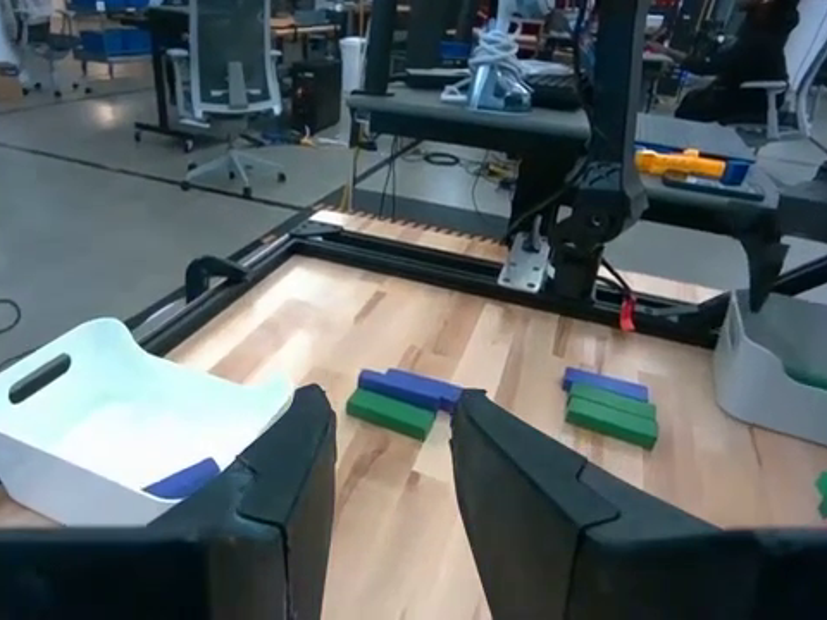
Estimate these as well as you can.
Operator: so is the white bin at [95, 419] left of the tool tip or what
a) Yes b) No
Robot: a
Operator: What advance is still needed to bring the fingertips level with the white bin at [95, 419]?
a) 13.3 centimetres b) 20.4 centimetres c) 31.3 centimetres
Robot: c
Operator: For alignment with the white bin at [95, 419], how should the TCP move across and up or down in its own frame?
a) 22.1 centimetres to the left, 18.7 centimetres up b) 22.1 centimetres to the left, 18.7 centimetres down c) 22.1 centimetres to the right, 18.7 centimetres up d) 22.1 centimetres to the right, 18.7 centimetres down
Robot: b
